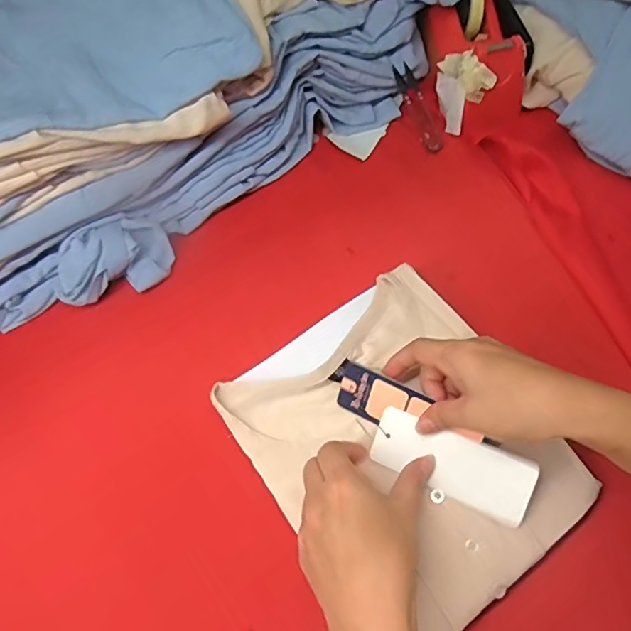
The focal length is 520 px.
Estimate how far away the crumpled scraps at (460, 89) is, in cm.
55.8
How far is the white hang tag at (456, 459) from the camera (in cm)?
38.1
